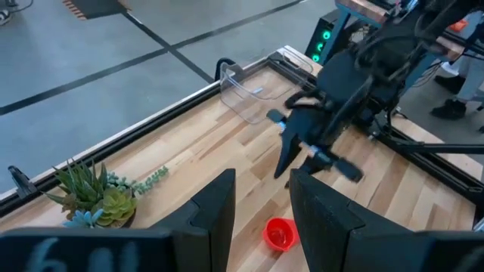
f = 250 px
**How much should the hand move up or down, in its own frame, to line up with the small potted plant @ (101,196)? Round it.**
7 inches down

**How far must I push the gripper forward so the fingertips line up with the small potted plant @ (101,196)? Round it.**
10 inches

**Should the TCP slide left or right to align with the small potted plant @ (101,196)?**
left

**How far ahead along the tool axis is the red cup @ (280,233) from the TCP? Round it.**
12 inches

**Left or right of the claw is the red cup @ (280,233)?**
right

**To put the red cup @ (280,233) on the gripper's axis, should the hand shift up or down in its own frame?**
down

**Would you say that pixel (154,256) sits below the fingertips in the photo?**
yes

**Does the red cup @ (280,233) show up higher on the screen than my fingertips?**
no

